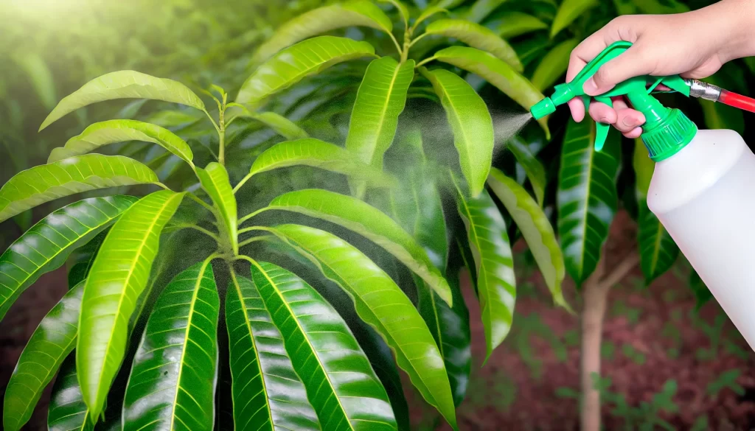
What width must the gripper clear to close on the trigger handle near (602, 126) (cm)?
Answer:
Close to 1.5 centimetres.
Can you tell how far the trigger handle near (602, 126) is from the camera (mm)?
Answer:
Its depth is about 777 millimetres.
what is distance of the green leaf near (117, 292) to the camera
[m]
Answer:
The camera is 0.704 metres from the green leaf near (117, 292).
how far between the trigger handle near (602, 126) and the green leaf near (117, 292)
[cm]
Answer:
I get 48.5 centimetres.
